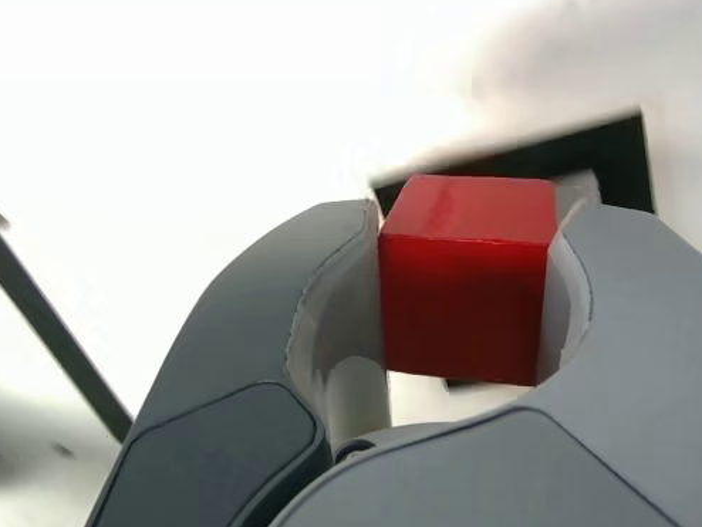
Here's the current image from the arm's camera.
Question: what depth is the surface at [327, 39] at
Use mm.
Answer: Approx. 189 mm.

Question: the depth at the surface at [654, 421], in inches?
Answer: Approx. 2.4 in.

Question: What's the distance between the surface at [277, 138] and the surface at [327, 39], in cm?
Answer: Approx. 4.1 cm.

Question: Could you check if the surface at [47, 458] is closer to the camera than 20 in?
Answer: Yes.

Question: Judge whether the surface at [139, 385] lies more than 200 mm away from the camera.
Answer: Yes.

